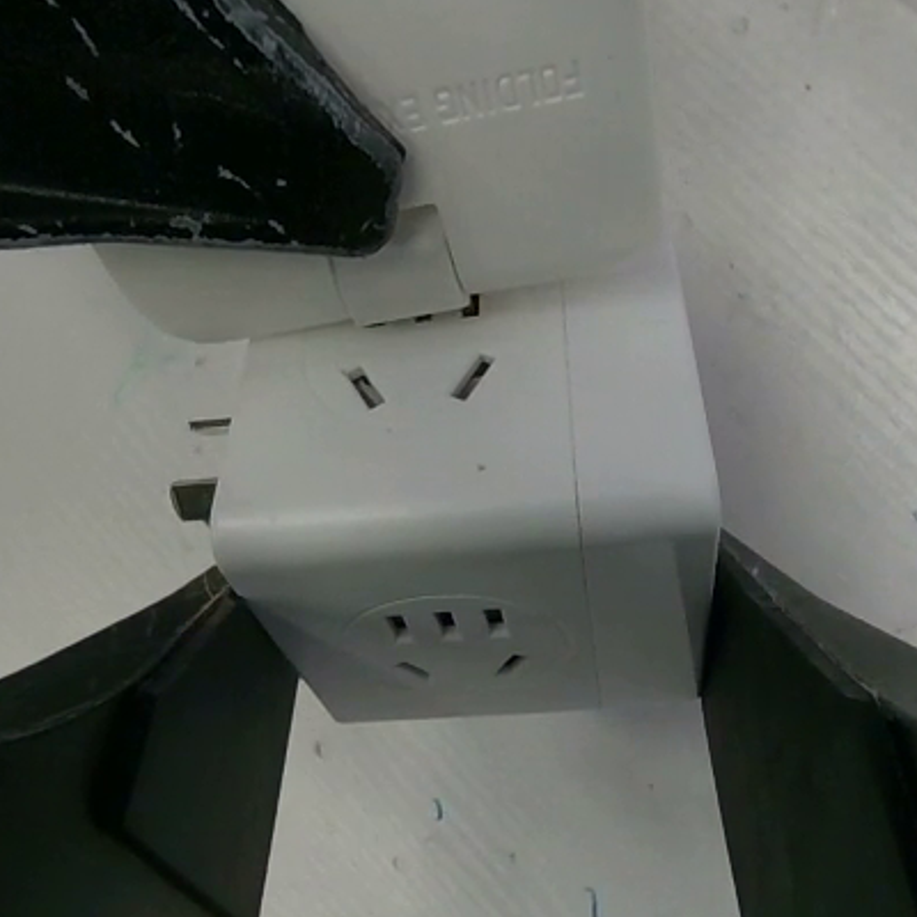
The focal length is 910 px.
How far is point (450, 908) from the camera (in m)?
0.206
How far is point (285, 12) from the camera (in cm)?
8.5
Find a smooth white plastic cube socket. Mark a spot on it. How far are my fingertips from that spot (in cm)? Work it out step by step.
Where the fingertips would meet: pixel (498, 549), depth ≈ 14.9 cm
Smooth white plastic cube socket: pixel (466, 507), depth ≈ 10.2 cm
Ahead = object depth - fingertip depth = 10.2 - 14.9 = -4.7 cm
Right of the fingertips ≈ -0.3 cm
Down from the fingertips ≈ -1.0 cm
Distance = √(ahead² + right² + down²) = √((-4.7)² + (-0.3)² + (-1.0)²) = 4.8 cm
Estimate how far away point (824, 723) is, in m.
0.084
